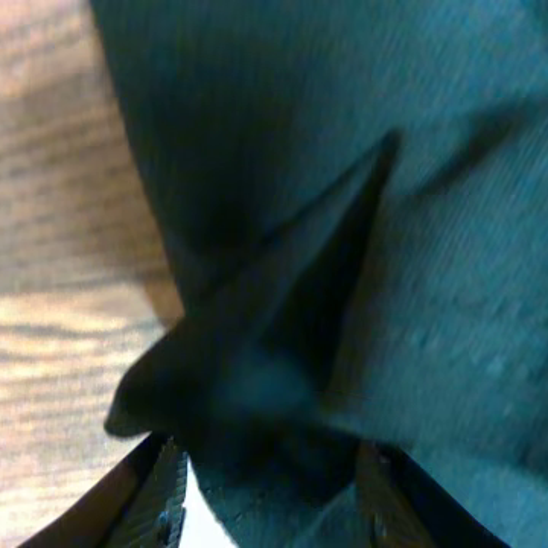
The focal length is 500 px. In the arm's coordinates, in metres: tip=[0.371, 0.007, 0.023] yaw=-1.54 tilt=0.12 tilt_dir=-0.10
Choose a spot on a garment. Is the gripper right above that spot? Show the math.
Garment: at (445, 276)
Where the gripper would land: (270, 384)
Offset right in the image ≈ 0.038 m
Offset up in the image ≈ 0.028 m
Image right, in the arm's axes = (cos(yaw), sin(yaw)) = (cos(-1.54), sin(-1.54)) = (0.031, -1.000)
Image up, in the arm's axes = (-sin(yaw), cos(yaw)) = (1.000, 0.031)
Move = offset right × image right + offset up × image up = 0.038 × (0.031, -1.000) + 0.028 × (1.000, 0.031) = (0.029, -0.037) m
Target = tip + move = (0.371, 0.007) + (0.029, -0.037) = (0.400, -0.030) m
Distance to move = √(0.029² + (-0.037)²) = 0.047 m
Lined up (within 0.02 m)? 0.047 ≥ 0.02, so no
